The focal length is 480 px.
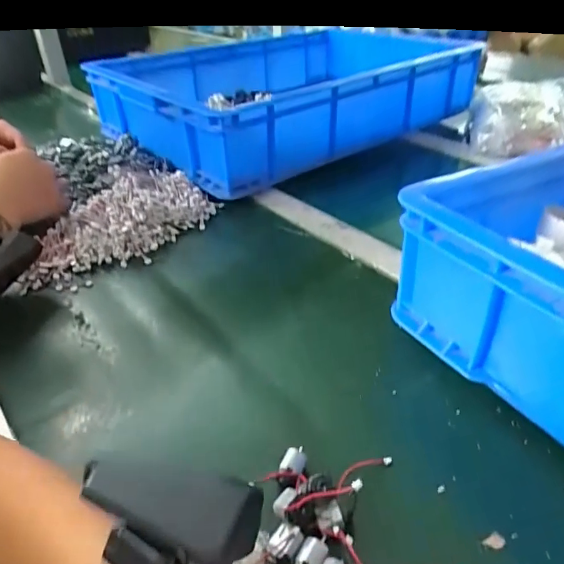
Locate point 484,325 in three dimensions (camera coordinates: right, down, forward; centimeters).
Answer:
(14.6, 3.1, 34.5)

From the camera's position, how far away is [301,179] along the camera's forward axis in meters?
0.693

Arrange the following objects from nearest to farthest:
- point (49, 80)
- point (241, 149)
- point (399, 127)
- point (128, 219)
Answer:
point (128, 219), point (241, 149), point (399, 127), point (49, 80)

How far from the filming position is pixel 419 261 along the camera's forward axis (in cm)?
37.2

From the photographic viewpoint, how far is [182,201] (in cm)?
59.9

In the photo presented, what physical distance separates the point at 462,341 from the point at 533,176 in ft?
0.520

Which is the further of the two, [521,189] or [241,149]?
[241,149]

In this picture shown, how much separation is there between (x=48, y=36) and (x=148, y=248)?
0.971 m

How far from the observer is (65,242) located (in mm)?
564

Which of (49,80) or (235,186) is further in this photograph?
(49,80)

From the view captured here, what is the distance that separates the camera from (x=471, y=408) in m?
0.366

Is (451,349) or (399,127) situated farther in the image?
(399,127)

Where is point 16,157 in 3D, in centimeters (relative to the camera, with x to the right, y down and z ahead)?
(-33.2, -15.5, 59.9)

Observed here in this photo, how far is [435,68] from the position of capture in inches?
29.81

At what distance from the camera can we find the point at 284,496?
30.8cm

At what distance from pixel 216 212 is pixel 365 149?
9.91 inches

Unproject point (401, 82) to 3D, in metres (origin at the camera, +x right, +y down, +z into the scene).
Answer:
(0.183, -0.307, 0.736)

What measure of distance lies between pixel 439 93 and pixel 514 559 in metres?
0.716

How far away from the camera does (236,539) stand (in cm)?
18.0

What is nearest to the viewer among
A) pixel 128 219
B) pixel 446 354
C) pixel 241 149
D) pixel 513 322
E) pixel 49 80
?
pixel 513 322

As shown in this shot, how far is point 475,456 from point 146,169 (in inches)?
22.49

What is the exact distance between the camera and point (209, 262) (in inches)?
23.31

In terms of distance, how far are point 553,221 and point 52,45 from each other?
128.1 centimetres
